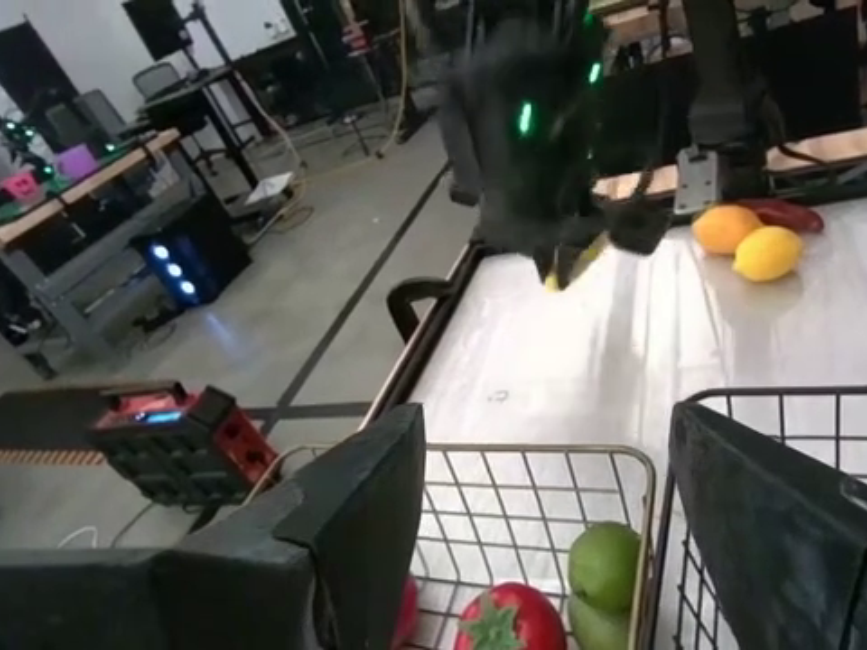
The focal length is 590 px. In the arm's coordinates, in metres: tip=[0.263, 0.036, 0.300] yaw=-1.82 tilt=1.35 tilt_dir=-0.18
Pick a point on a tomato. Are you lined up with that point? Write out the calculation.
Tomato: pixel (510, 622)
Going straight down, the gripper lands: below the image
Offset right in the image: about -0.077 m
Offset up in the image: about 0.109 m
Image right, in the arm's axes = (cos(yaw), sin(yaw)) = (cos(-1.82), sin(-1.82)) = (-0.247, -0.969)
Image up, in the arm's axes = (-sin(yaw), cos(yaw)) = (0.969, -0.247)
Move = offset right * image right + offset up * image up = -0.077 * (-0.247, -0.969) + 0.109 * (0.969, -0.247) = (0.125, 0.048) m
New position = tip + move = (0.263, 0.036) + (0.125, 0.048) = (0.388, 0.084) m
Length of the move = sqrt(0.125^2 + 0.048^2) = 0.134 m
Lined up (within 0.02 m)? 0.134 >= 0.02, so no
